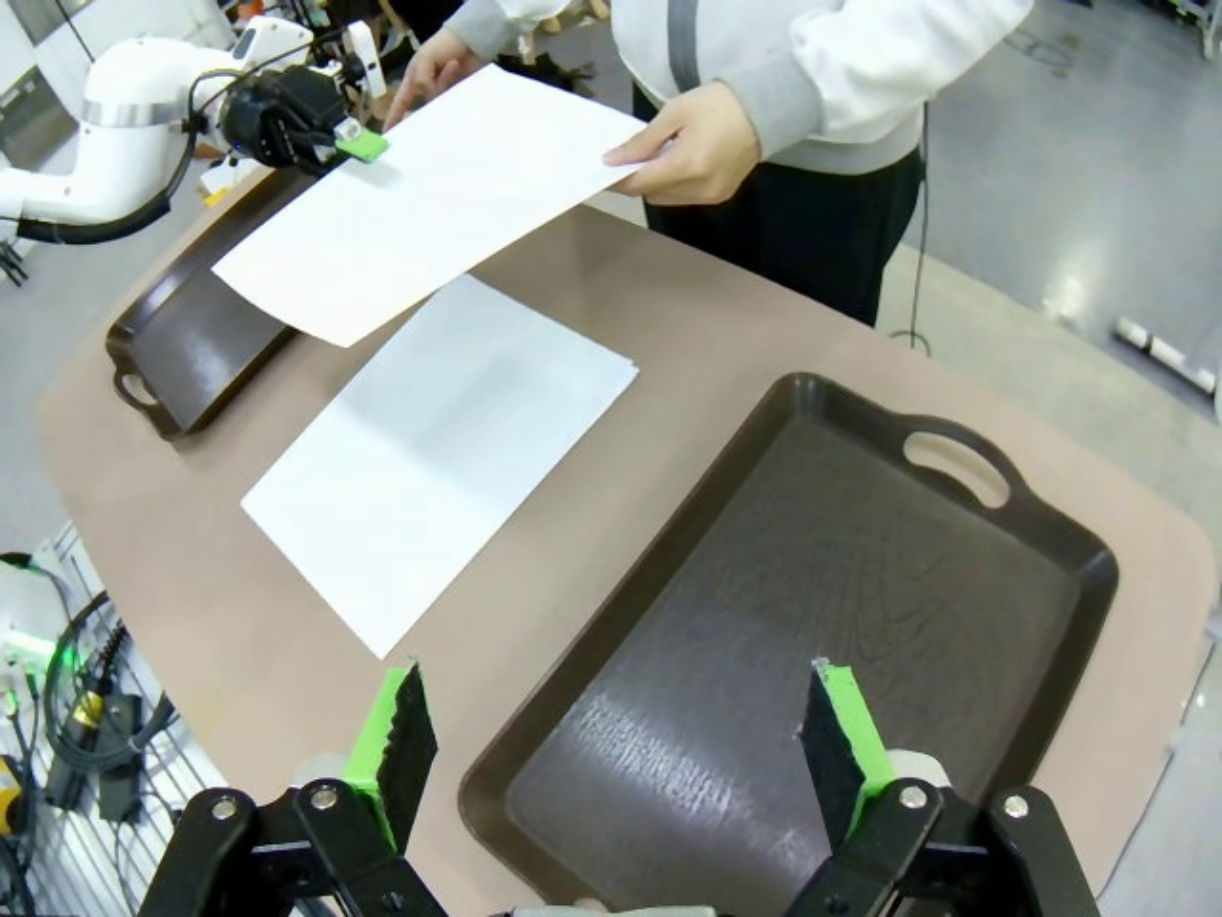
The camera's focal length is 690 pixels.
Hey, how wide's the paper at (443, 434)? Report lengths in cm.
About 29.4 centimetres
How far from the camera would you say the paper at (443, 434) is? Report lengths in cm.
About 54.2 centimetres
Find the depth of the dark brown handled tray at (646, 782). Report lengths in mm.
About 395 millimetres
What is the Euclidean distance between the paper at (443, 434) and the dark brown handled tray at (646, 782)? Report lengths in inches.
About 12.2 inches
